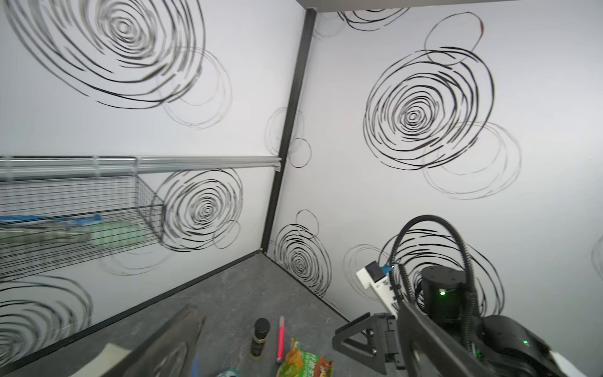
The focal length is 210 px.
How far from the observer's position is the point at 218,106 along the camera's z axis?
24.97 inches

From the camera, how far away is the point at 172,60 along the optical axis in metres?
0.506

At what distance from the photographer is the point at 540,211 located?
48.0 cm

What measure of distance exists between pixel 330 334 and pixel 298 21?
1.013m

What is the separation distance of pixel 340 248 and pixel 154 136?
2.232 feet

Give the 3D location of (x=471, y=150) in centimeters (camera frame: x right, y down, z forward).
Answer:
(44.4, -10.1, 54.1)

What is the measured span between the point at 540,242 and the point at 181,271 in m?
1.013

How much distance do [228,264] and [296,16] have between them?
3.014ft

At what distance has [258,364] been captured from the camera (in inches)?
22.02

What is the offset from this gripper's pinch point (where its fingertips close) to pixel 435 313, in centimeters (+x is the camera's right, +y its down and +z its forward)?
(20.6, 12.0, 22.3)

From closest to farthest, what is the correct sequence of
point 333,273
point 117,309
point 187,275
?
1. point 117,309
2. point 187,275
3. point 333,273

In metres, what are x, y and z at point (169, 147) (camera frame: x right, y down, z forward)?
(-0.351, -0.112, 0.569)

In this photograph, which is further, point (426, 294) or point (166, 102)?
point (166, 102)

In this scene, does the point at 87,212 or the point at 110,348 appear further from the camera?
the point at 87,212

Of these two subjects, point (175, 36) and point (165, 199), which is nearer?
point (175, 36)

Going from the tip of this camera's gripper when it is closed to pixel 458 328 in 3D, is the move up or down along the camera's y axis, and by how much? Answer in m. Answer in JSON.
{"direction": "down", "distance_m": 0.138}

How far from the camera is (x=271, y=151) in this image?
874 mm

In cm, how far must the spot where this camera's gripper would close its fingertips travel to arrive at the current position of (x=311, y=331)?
69.9

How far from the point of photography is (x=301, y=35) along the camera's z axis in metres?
0.782

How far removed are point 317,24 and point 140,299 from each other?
105.3cm

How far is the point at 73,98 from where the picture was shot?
0.406m

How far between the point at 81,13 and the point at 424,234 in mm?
907

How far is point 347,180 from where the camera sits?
759 mm

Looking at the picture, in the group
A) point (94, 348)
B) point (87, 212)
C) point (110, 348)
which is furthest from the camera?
point (94, 348)

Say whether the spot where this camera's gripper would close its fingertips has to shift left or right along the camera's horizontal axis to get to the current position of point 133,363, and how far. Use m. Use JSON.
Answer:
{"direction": "left", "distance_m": 0.048}

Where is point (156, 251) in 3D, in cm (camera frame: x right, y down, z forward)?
(-44.1, 17.1, 64.8)

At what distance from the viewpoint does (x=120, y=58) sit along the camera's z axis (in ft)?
1.429
